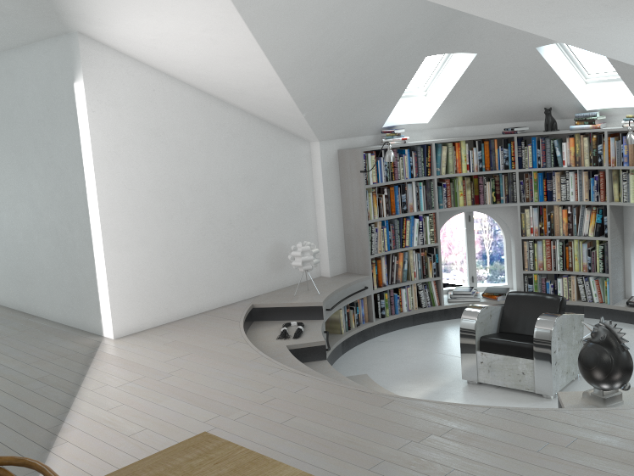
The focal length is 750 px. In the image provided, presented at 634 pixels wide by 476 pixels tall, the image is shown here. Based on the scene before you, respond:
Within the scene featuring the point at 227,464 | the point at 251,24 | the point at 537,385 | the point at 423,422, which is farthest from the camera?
the point at 537,385

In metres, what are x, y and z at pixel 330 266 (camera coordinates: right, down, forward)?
(0.15, 0.30, 8.20)

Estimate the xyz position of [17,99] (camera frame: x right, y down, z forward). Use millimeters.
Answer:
(-2848, -1312, 6980)

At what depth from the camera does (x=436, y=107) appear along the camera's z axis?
8.34m

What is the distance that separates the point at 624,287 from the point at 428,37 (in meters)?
3.65

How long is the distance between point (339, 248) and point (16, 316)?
3.45 meters

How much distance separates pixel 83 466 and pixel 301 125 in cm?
427

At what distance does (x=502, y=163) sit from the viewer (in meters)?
8.49

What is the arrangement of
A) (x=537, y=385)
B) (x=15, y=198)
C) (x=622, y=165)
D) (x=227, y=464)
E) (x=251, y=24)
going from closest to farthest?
(x=227, y=464) < (x=251, y=24) < (x=537, y=385) < (x=15, y=198) < (x=622, y=165)

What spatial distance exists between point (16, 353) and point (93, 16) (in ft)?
9.37

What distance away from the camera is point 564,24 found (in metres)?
4.29

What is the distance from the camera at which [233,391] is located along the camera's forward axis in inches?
198

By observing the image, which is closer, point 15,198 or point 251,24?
point 251,24

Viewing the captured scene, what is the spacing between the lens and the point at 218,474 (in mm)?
2168

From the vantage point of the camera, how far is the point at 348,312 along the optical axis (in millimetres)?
7978

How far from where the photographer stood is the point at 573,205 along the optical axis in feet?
27.4

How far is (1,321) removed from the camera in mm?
7379

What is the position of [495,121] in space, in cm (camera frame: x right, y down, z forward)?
(204, -133, 866)

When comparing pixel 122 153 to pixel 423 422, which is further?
pixel 122 153

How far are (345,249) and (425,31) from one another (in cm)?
263

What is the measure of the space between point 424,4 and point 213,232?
283 centimetres

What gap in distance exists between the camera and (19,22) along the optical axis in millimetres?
6087
